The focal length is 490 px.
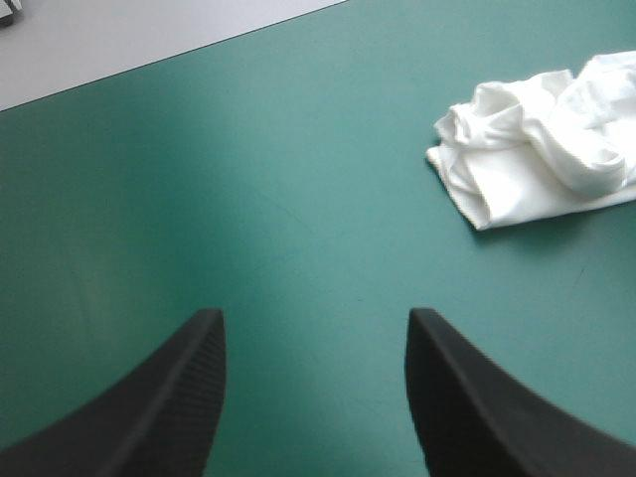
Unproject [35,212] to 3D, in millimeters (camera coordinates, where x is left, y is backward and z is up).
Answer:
(305, -544, 2)

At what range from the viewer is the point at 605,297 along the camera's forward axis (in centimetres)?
44.3

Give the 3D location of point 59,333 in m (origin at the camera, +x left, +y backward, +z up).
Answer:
(0.244, -0.475, -0.114)

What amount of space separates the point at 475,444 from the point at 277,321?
395 mm

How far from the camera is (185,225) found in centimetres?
51.9

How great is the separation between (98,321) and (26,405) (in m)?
0.09

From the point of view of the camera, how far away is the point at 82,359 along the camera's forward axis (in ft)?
1.51

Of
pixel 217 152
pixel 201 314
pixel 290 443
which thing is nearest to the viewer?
pixel 201 314

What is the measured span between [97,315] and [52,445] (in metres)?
0.46

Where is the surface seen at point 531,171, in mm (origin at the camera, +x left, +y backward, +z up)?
(-214, -487, 42)

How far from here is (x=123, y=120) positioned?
59.5cm

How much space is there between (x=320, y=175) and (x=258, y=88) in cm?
14.9

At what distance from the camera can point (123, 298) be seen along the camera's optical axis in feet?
1.59

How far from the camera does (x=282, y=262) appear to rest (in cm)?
48.8

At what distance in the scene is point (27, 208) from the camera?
0.55m

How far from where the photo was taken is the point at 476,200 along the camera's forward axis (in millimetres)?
492

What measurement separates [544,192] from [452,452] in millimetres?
441

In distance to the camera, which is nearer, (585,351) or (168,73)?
(585,351)

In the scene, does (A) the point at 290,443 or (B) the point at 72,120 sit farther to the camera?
(B) the point at 72,120

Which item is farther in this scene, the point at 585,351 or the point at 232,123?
the point at 232,123

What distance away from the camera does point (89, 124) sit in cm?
59.7

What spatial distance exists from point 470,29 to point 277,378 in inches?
18.55

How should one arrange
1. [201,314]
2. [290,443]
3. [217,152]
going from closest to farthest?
1. [201,314]
2. [290,443]
3. [217,152]
